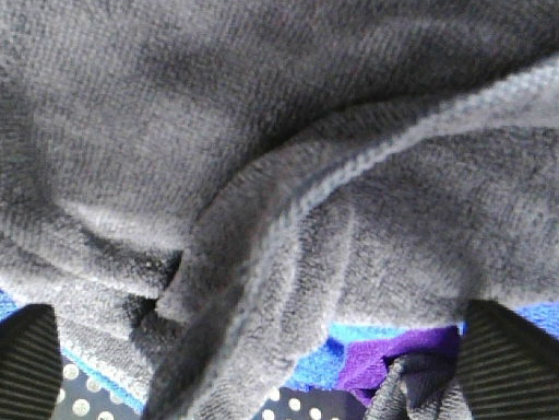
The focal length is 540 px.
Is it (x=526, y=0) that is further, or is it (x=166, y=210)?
(x=166, y=210)

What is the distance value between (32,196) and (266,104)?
0.06 m

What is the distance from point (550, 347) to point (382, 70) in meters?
0.06

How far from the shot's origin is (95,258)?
13.7 cm

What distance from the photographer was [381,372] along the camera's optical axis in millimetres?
232

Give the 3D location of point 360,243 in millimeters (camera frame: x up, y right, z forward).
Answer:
(-8, 21, 137)

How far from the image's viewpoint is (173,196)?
125 mm

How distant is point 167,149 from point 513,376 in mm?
81

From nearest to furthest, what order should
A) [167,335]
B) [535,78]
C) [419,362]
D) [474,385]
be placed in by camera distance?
[535,78], [474,385], [167,335], [419,362]

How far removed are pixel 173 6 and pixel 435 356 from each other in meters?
0.18

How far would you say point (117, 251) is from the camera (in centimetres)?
14.4

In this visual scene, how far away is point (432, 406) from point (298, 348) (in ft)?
0.30

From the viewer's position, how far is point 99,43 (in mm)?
105

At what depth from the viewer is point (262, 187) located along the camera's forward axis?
0.348 ft

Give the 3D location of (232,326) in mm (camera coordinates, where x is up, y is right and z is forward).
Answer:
(-22, -9, 104)

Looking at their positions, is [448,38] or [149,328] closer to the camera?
[448,38]

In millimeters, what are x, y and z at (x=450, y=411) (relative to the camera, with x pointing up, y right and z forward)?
(-73, 62, 202)

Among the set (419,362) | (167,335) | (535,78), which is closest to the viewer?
(535,78)

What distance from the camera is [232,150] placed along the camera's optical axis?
0.382 feet

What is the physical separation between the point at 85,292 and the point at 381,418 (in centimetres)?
14.2

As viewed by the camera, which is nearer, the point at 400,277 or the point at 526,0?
the point at 526,0

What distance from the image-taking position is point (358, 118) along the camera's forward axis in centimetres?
9.9

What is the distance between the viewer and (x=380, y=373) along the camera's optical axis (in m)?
0.23
